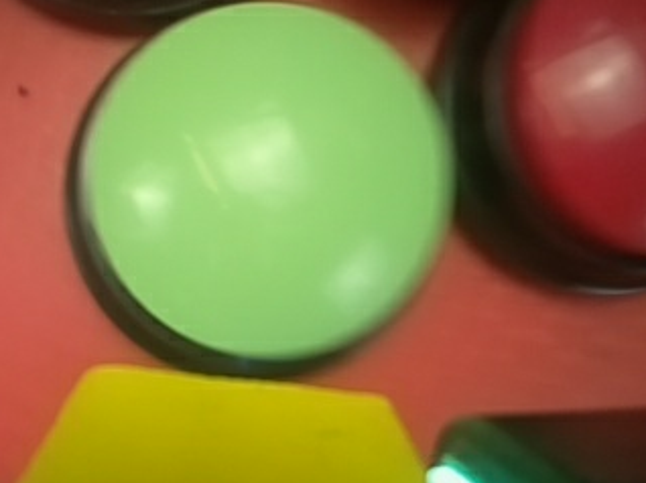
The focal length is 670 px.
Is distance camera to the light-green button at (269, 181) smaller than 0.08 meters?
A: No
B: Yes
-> A
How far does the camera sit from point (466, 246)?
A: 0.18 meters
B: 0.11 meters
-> A
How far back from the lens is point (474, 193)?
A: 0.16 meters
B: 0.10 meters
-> A
